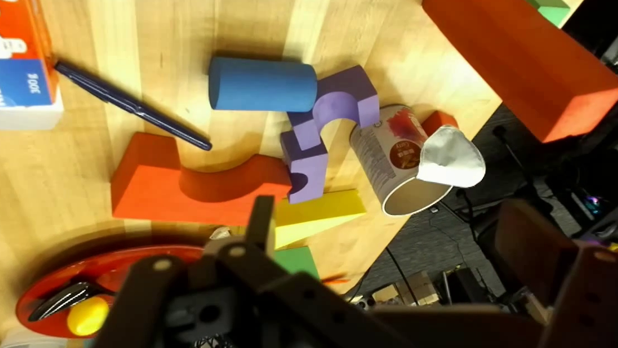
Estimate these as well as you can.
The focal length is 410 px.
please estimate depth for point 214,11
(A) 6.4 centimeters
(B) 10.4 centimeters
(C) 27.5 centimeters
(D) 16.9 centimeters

(C)

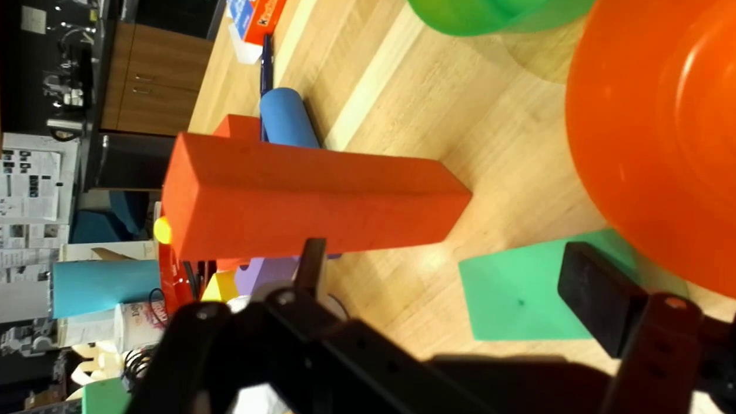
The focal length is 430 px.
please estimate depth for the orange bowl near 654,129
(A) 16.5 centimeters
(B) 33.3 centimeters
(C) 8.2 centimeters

(A)

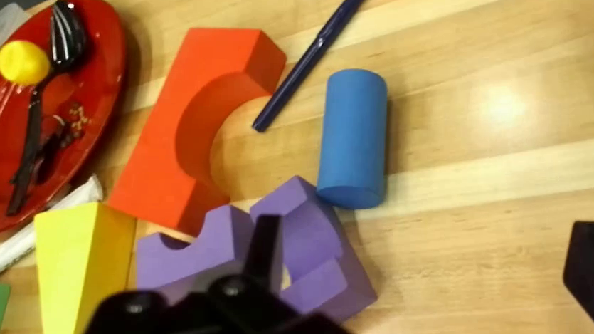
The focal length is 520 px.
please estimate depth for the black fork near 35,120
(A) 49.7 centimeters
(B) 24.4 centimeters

(A)

